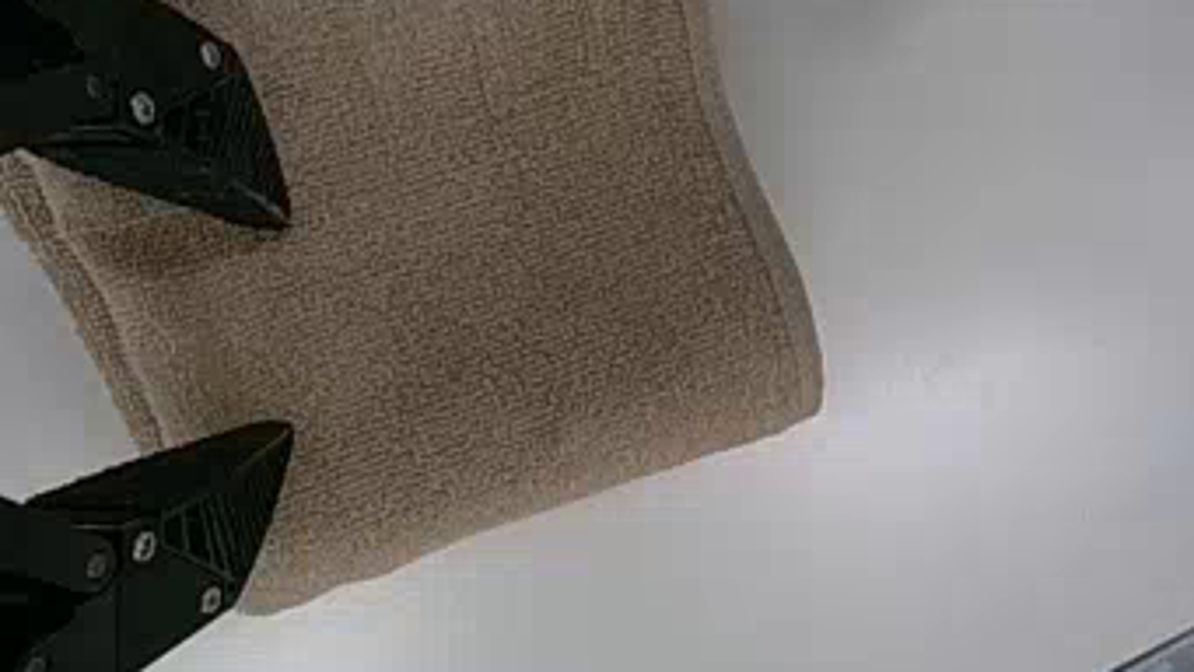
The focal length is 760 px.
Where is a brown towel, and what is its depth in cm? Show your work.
Location: (516, 327)
Edges: (56, 283), (718, 101)
Size in the image = √((718 - 56)² + (283 - 101)²) = 687 px
Actual size ≈ 18.6 cm
Depth = focal length × actual size / size in the image = 760 × 18.6 / 687 = 20.6 cm
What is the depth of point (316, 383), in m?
0.20
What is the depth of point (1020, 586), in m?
0.34
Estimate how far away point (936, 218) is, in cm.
28.1
